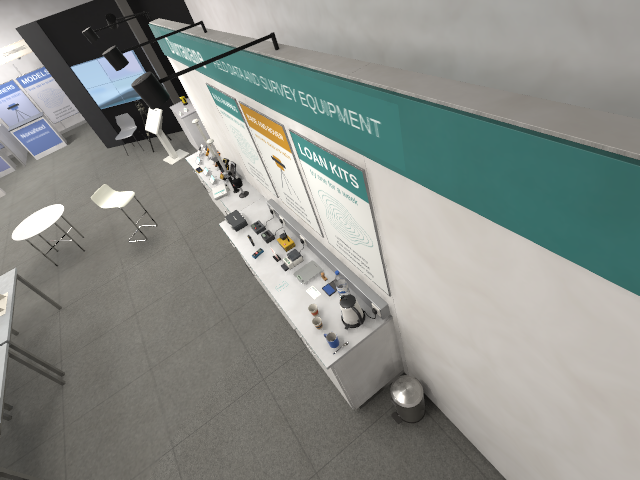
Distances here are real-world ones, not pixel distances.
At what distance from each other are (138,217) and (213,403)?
4.196 meters

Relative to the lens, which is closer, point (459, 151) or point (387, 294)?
point (459, 151)

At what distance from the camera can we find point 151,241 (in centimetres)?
576.9

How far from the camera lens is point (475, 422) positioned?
7.790 ft

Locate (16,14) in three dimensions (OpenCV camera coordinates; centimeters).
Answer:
(-821.6, -610.5, 958.5)

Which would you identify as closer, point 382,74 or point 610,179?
point 610,179

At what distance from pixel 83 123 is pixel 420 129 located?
13.589m

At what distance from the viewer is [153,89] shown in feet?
5.236

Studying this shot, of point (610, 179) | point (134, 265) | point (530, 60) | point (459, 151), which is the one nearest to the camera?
point (610, 179)

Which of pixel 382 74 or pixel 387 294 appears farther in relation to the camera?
pixel 387 294

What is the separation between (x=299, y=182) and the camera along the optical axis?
2.600 meters

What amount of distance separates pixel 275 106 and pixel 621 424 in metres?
2.113

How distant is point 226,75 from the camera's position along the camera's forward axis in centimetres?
259.0

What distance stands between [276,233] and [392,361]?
162.5 cm

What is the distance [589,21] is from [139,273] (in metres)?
5.561

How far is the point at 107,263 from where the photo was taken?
5.661 m

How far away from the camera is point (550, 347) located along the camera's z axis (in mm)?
1253

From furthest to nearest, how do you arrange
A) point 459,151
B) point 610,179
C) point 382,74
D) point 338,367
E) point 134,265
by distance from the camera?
point 134,265 > point 338,367 > point 382,74 > point 459,151 > point 610,179

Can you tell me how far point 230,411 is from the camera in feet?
11.145

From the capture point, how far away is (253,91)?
229.3 centimetres

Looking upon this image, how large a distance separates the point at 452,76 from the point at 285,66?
1478 millimetres

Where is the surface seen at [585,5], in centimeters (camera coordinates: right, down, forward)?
(127.8, -112.9, 170.4)

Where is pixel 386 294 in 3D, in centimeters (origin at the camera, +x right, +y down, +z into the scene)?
(45.5, 37.3, 242.2)
